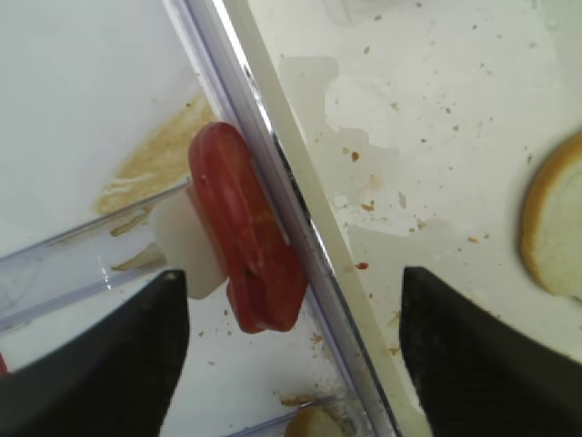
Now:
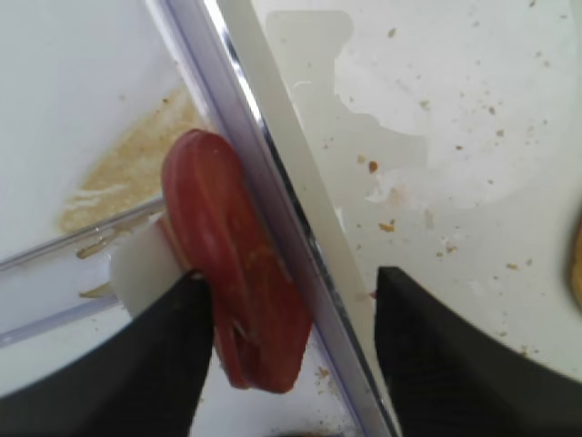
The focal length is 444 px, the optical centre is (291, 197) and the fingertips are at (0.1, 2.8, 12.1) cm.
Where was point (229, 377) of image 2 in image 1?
[240, 322]
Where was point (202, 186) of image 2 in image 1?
[223, 155]
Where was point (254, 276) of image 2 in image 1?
[260, 234]
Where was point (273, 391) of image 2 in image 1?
[275, 327]
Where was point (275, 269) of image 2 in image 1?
[276, 232]
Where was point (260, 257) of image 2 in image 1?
[264, 220]
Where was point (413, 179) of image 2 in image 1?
[388, 167]
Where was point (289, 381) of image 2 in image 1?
[289, 324]
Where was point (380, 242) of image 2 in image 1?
[363, 220]
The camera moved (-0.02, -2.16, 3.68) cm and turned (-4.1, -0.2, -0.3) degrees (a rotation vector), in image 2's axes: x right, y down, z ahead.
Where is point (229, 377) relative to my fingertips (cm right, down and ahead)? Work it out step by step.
Match in image 1: (240, 322)
Lens distortion: small
Corrected for the turn = (240, 322) rotated by (4.1, 0.2, 0.3) degrees = (242, 288)
Parallax in y = 288 - 377 = -89 px
Pixels from centre = 288 - 197 = 91 px
Depth = (focal length * move down - pixels from centre * move ahead) / parallax = (444 * (-2.16) - 91 * 3.68) / (-89) = (-959.04 - 334.88) / (-89) = -1293.92 / (-89) = 14.5 cm
Right of the camera = (x - centre x) * depth / focal length = (229 - 291) * 14.5 / 444 = -2.0 cm
Down from the camera = (y - centre y) * depth / focal length = (377 - 197) * 14.5 / 444 = 5.9 cm
From the fingertips = (right, down, depth) - fingertips = (-2.0, 5.9, 14.5) - (0.1, 2.8, 12.1) = (-2.1, 3.1, 2.4) cm
Would the fingertips close on that exact spot? no
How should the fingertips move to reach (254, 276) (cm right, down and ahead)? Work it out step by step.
Match in image 1: (260, 234)
Lens distortion: small
Corrected for the turn = (260, 234) rotated by (4.1, 0.2, 0.3) degrees = (262, 202)
Parallax in y = 202 - 276 = -74 px
Pixels from centre = 202 - 197 = 5 px
Depth = (focal length * move down - pixels from centre * move ahead) / parallax = (444 * (-2.16) - 5 * 3.68) / (-74) = (-959.04 - 18.4) / (-74) = -977.44 / (-74) = 13.2 cm
Right of the camera = (x - centre x) * depth / focal length = (254 - 291) * 13.2 / 444 = -1.1 cm
Down from the camera = (y - centre y) * depth / focal length = (276 - 197) * 13.2 / 444 = 2.3 cm
From the fingertips = (right, down, depth) - fingertips = (-1.1, 2.3, 13.2) - (0.1, 2.8, 12.1) = (-1.2, -0.5, 1.1) cm
Would the fingertips close on that exact spot? maybe
